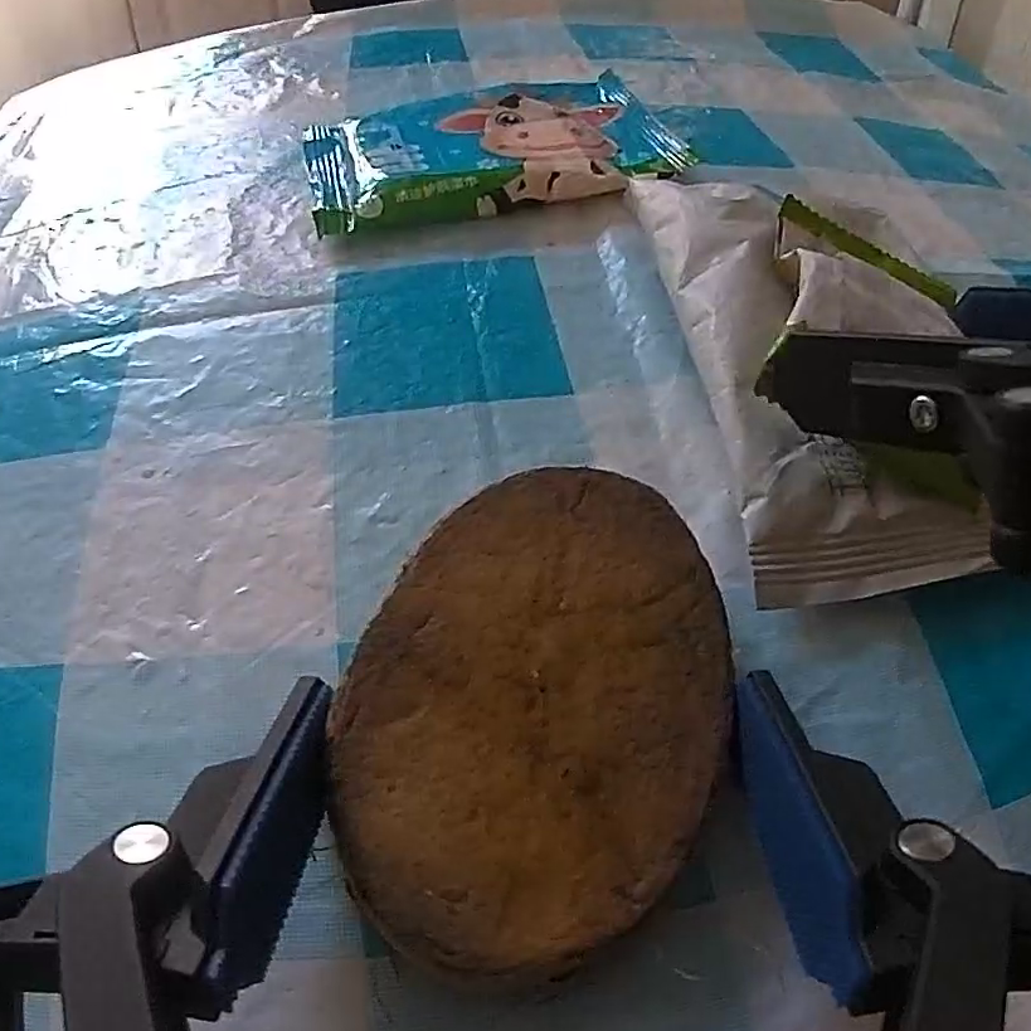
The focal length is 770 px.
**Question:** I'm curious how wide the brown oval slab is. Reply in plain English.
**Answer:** Width-wise, the brown oval slab comes in at 60 mm.

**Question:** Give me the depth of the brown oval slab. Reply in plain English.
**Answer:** The range from the camera to the brown oval slab is 109 mm.

